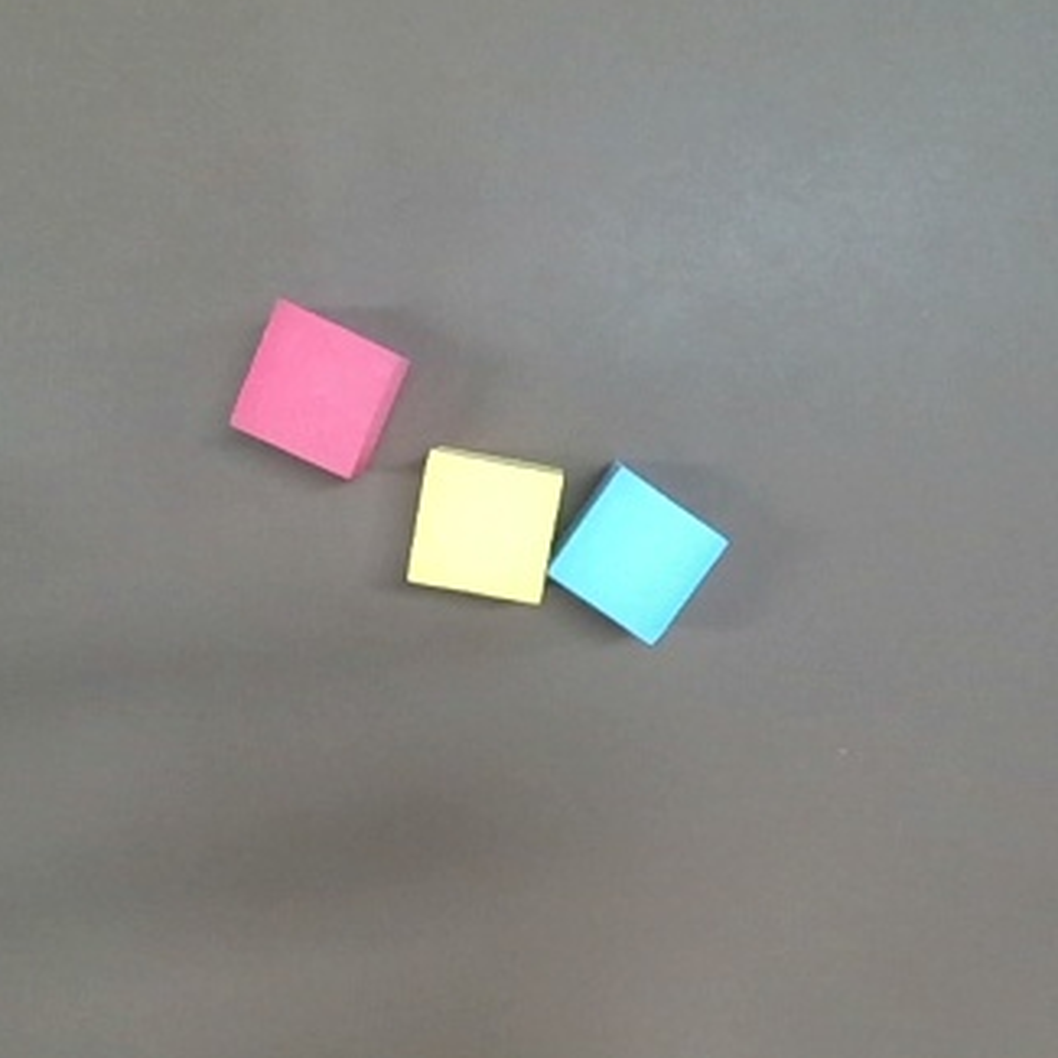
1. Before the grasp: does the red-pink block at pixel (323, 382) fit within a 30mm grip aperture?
No.
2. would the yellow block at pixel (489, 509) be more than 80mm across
No.
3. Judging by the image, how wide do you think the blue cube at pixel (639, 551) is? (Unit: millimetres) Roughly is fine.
61mm.
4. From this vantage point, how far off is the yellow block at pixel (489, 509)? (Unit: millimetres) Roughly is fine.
568mm.
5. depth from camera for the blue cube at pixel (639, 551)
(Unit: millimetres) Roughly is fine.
575mm.
